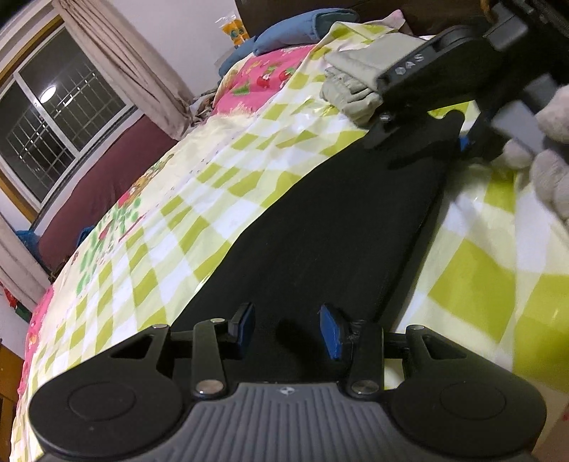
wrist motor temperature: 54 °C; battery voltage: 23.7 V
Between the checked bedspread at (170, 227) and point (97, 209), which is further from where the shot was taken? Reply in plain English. I'd go with point (97, 209).
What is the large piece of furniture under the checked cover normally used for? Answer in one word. Sleeping
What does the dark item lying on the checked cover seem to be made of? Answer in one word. Fabric
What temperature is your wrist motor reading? It reads 54 °C.
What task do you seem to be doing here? I seem to be handling or folding a dark piece of clothing on a bed.
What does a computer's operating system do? It manages the computer's hardware and lets other programs run on it.
